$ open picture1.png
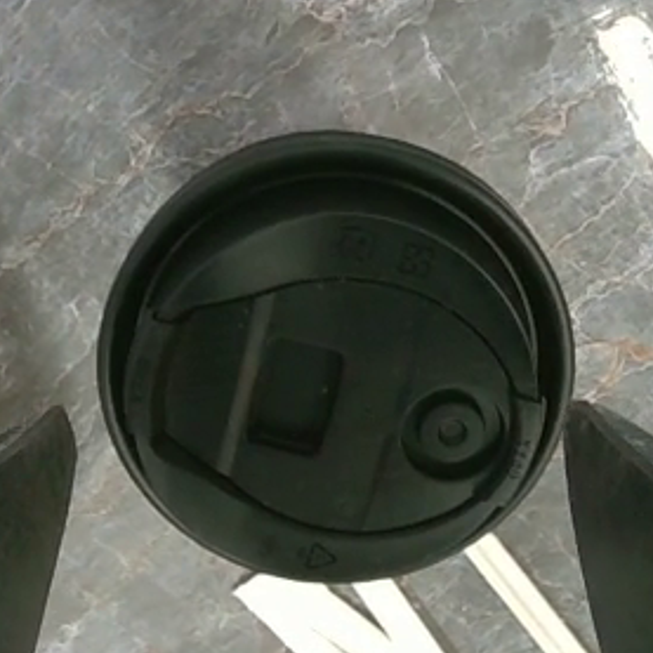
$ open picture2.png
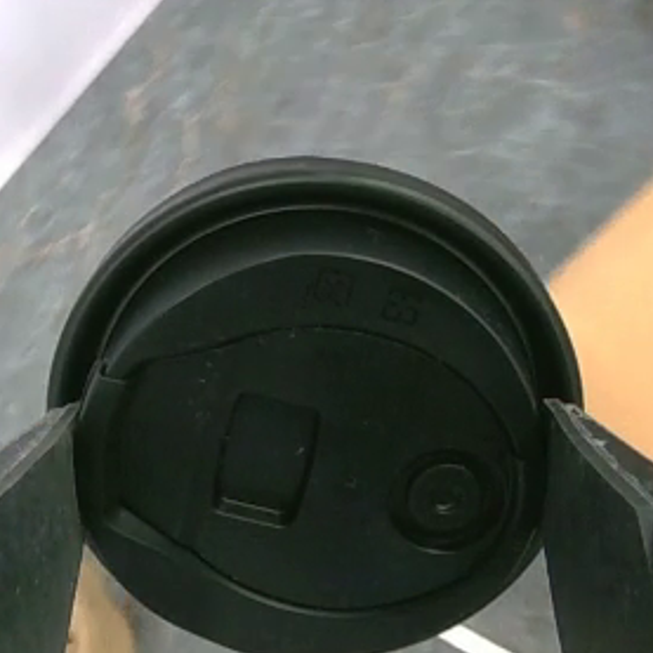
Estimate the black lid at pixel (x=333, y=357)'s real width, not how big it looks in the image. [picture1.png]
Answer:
86 mm.
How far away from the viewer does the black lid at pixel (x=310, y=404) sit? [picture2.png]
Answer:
138 mm.
